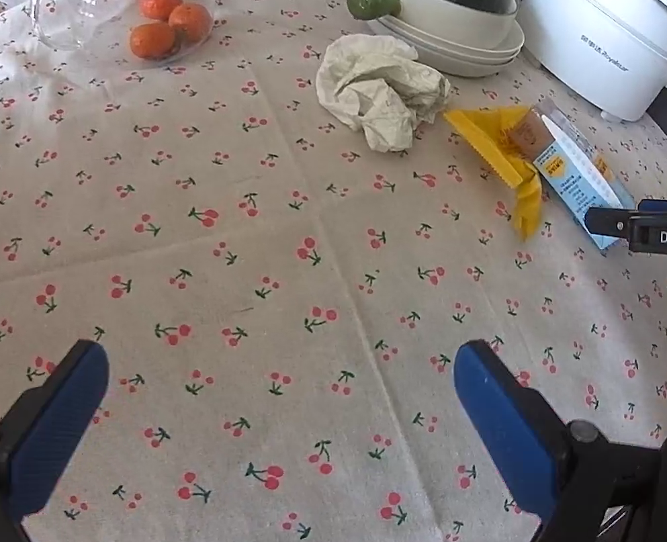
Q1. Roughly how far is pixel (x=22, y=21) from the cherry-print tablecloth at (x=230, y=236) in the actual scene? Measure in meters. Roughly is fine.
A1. Roughly 0.35 m.

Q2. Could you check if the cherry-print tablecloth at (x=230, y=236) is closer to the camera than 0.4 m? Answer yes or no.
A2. yes

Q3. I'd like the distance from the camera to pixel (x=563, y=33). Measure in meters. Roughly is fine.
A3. Estimated at 0.35 m.

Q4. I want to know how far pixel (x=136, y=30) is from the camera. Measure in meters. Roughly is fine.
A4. Depth: 0.27 m.

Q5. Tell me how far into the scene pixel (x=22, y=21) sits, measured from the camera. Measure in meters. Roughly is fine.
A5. It's 0.28 m away.

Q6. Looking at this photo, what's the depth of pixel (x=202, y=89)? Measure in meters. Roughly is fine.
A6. Its depth is about 0.29 m.

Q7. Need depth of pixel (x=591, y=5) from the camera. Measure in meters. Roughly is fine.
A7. I'd say 0.30 m.

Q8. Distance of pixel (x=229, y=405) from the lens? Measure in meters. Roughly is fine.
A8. The camera is 0.19 m from pixel (x=229, y=405).

